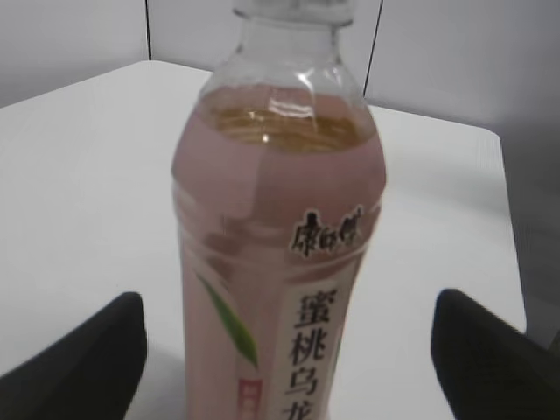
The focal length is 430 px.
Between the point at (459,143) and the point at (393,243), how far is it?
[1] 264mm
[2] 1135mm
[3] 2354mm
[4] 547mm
1
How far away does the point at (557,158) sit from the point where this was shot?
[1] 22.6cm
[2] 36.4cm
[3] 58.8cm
3
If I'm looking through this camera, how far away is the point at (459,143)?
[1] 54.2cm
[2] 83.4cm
1
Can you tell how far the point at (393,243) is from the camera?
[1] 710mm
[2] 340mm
2
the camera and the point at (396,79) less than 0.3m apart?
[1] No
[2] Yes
1
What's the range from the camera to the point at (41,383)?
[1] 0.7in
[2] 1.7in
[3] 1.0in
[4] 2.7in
4
